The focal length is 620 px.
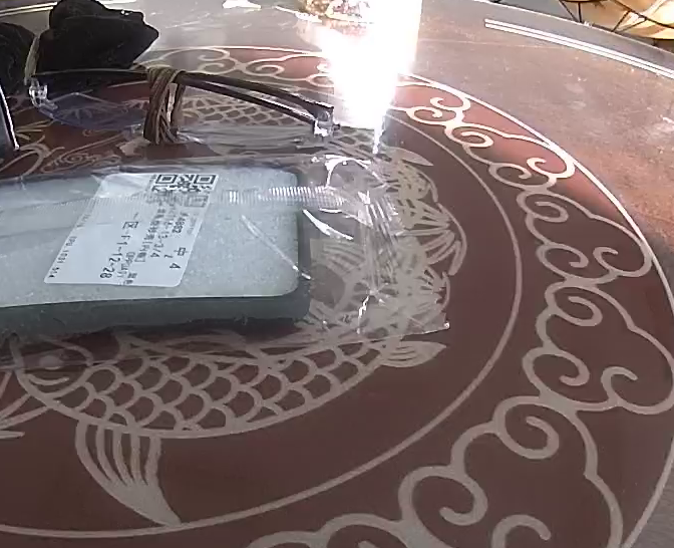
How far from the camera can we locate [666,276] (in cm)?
22.7

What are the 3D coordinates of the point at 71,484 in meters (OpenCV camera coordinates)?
(-0.067, 0.051, 0.139)

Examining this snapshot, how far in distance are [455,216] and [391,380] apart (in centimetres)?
9.3

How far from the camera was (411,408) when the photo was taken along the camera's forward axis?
0.542ft

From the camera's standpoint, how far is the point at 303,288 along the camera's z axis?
18.5cm

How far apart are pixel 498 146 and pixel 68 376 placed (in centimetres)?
22.2

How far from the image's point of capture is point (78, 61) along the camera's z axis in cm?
31.2

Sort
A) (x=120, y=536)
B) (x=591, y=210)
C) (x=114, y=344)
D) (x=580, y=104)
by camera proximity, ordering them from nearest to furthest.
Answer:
(x=120, y=536)
(x=114, y=344)
(x=591, y=210)
(x=580, y=104)

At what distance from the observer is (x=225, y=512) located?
136 mm

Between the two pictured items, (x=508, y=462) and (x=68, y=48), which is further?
(x=68, y=48)

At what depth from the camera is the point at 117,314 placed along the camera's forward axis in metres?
0.176

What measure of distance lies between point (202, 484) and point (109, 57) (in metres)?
0.268

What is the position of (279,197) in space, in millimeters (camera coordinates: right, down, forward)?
(-20, -28, 221)

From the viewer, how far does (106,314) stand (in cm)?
17.6

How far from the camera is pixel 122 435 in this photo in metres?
0.151

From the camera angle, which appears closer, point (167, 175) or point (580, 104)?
point (167, 175)

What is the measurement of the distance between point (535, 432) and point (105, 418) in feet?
0.391
